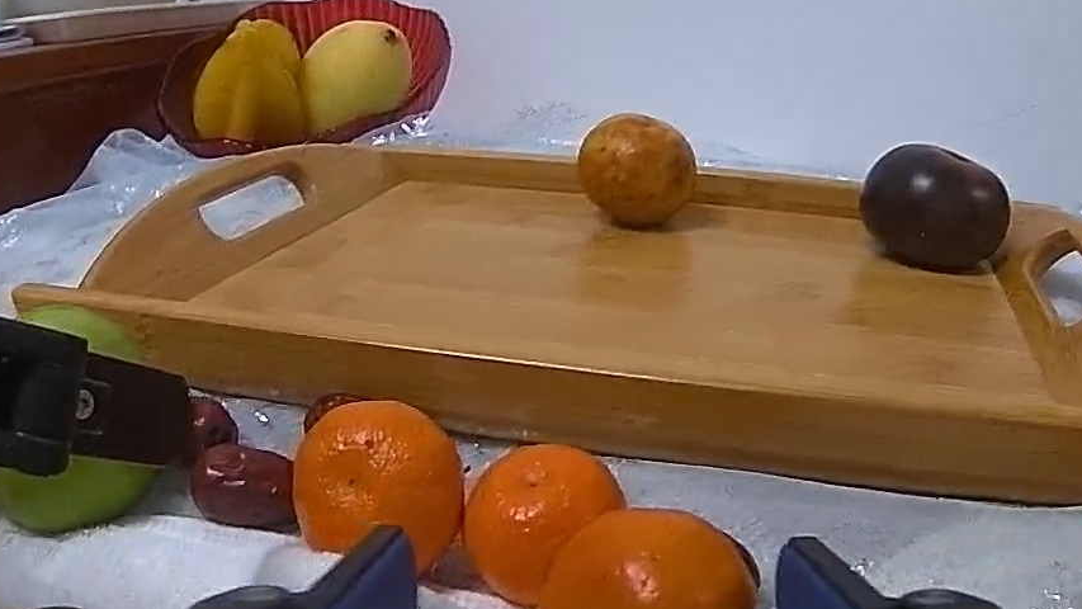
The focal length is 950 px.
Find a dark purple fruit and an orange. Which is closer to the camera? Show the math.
Dark purple fruit: at (939, 211), depth: about 36.5 cm
Orange: at (523, 509), depth: about 19.4 cm
Depths: 19.4 < 36.5
Answer: orange
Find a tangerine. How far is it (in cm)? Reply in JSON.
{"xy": [374, 463], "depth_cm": 19.4}
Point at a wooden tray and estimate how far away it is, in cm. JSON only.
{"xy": [749, 331], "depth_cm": 31.3}
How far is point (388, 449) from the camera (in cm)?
19.7
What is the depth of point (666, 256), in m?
0.38
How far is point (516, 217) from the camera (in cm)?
43.6
